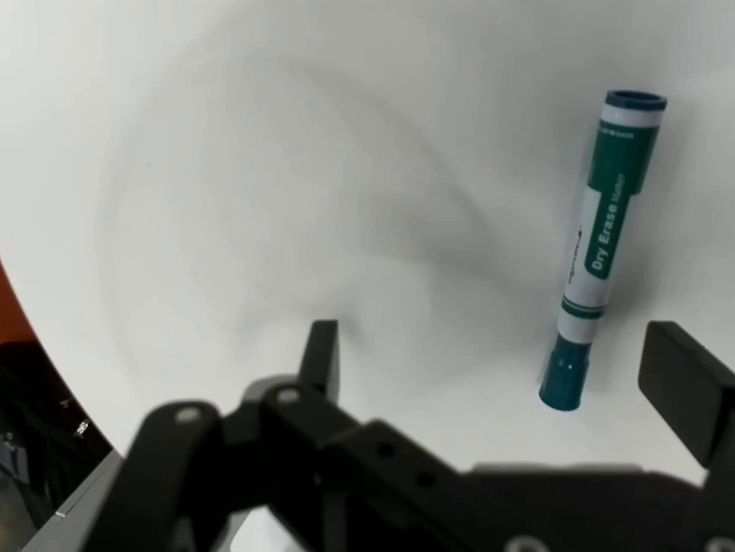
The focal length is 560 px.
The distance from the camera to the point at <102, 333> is 12.4 in.
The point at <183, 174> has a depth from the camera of 10.0 in.
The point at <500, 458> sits 10.9 in from the camera.
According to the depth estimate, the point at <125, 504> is 3.4 in from the camera.
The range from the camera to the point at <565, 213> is 8.4 in.
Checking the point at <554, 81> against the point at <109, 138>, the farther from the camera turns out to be the point at <109, 138>.
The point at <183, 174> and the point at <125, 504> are 7.5 in apart.
